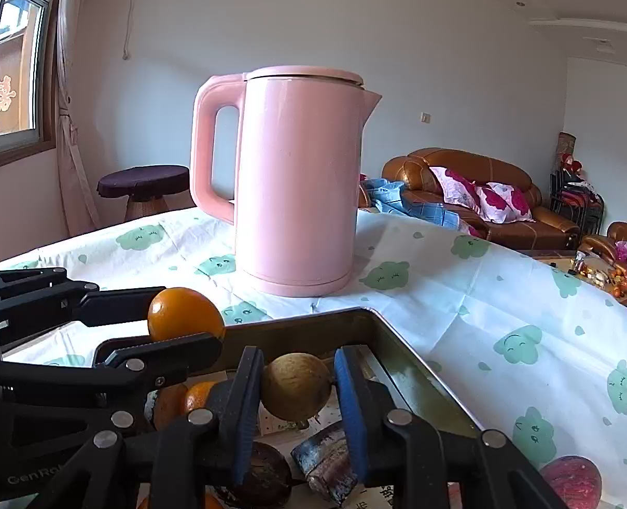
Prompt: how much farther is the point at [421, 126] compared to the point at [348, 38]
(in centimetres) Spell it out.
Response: Forty-nine centimetres

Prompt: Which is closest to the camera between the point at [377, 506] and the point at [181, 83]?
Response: The point at [377, 506]

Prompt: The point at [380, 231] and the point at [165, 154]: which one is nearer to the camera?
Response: The point at [380, 231]

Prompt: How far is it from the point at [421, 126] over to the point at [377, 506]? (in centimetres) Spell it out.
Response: Two hundred ninety-seven centimetres

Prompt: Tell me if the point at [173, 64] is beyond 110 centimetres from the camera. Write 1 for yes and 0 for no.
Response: 1

